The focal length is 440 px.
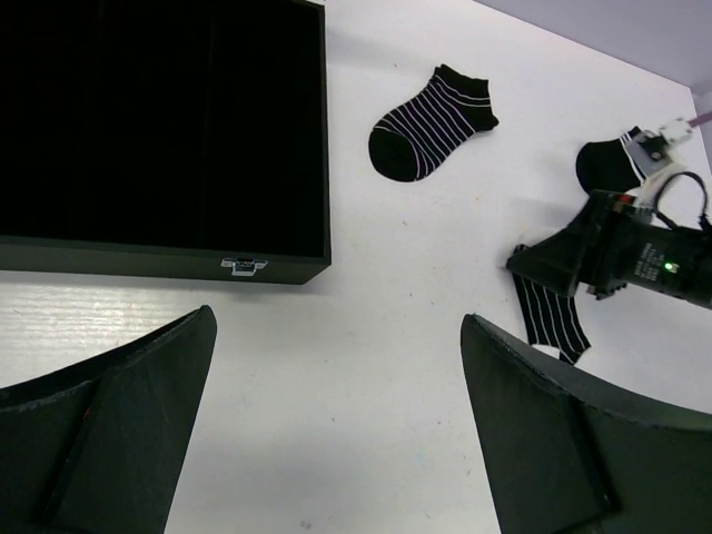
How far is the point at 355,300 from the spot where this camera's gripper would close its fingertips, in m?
0.264

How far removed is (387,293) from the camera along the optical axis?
1.405 ft

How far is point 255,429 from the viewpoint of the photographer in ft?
1.148

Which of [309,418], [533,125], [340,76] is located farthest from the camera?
[533,125]

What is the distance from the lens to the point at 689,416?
2.68 inches

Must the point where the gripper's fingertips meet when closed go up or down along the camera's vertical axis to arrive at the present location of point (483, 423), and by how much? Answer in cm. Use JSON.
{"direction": "down", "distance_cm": 2.6}

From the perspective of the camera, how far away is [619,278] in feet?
1.302

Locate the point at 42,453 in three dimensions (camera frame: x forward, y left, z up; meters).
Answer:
(0.068, 0.049, -0.029)

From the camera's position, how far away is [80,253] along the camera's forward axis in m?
0.272

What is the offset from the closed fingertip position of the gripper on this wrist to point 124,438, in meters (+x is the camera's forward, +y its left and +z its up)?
(-0.058, 0.043, -0.018)

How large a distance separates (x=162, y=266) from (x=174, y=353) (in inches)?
8.68

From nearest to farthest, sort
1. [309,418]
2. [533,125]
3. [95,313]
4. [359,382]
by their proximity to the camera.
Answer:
[95,313]
[309,418]
[359,382]
[533,125]

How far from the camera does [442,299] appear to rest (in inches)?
17.77

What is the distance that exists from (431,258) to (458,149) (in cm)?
14.6

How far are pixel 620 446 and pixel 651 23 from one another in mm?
802

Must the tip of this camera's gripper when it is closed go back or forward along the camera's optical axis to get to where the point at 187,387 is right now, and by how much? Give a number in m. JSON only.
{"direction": "back", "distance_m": 0.024}

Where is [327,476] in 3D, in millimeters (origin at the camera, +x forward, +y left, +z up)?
(364, 23, -174)

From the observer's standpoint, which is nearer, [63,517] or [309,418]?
[63,517]

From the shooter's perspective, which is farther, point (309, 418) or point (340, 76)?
point (340, 76)

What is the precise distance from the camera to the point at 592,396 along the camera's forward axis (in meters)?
0.079

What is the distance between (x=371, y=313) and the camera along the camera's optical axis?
41.6cm

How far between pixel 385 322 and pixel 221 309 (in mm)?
152

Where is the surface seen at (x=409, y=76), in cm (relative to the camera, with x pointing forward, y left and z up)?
(50.8, -6.5, 22.7)

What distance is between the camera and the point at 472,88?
0.529m

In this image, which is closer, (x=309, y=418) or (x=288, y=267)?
(x=288, y=267)

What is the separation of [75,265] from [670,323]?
0.697 metres

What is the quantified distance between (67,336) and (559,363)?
33.4cm
